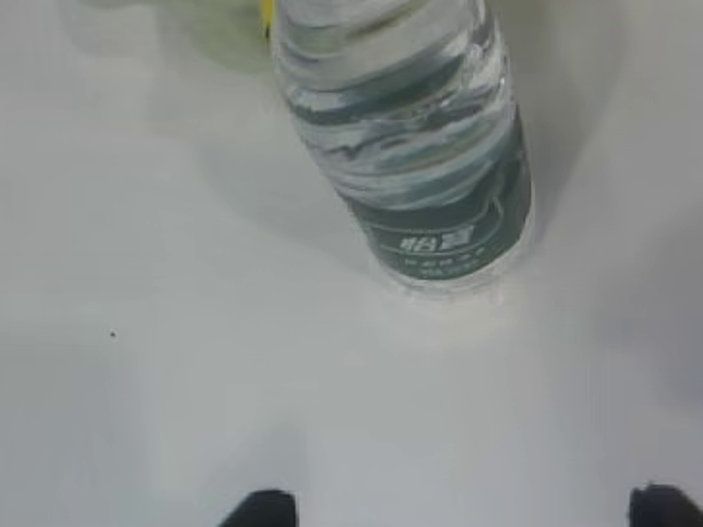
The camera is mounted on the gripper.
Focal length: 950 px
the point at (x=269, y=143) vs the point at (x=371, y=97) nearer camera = the point at (x=371, y=97)
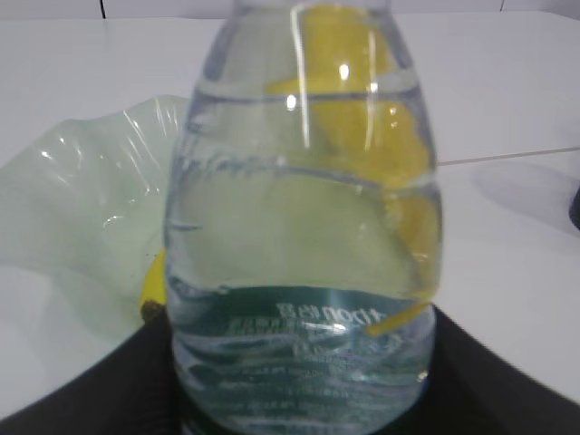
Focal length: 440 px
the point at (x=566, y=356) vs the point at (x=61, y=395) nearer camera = the point at (x=61, y=395)
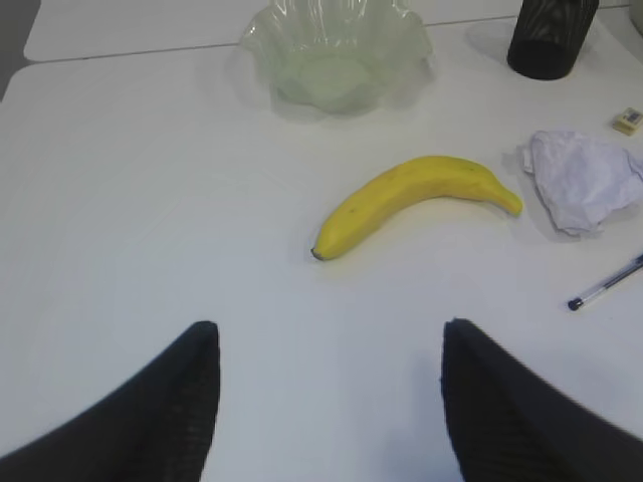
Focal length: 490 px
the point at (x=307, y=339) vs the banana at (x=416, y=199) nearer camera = the point at (x=307, y=339)
